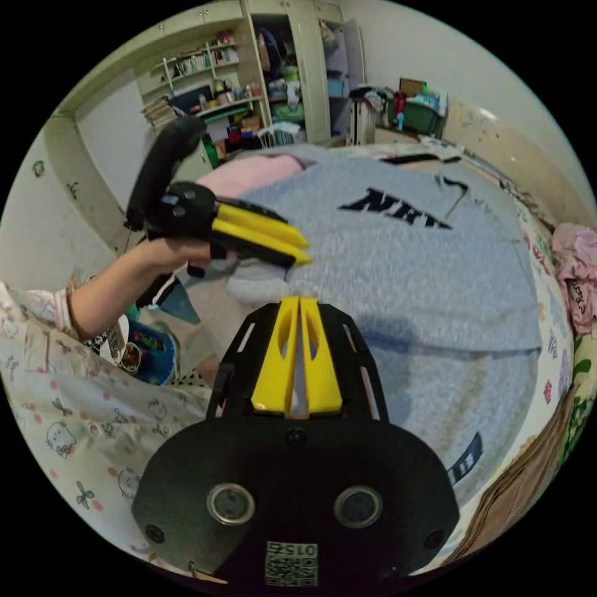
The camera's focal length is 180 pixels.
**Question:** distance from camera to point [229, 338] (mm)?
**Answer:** 196 millimeters

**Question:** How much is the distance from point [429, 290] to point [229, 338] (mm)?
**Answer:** 257 millimeters

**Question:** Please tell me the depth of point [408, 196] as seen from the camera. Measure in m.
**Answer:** 0.302 meters

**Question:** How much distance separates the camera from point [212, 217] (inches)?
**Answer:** 6.1 inches

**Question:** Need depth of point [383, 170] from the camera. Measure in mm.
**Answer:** 377 millimeters

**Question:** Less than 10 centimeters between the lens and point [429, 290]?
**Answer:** no

